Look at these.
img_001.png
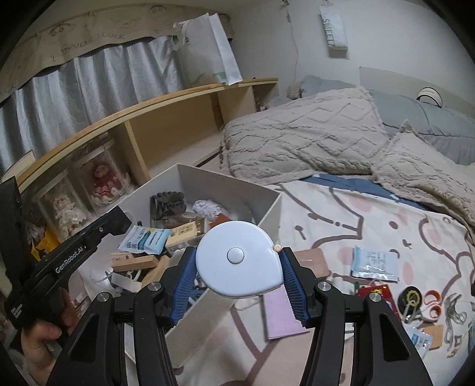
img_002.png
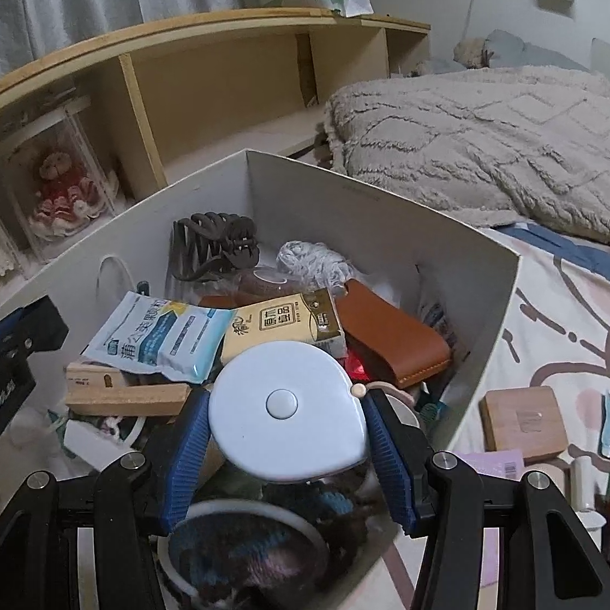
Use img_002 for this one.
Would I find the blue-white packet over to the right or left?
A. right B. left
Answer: B
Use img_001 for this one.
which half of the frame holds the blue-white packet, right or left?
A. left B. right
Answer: B
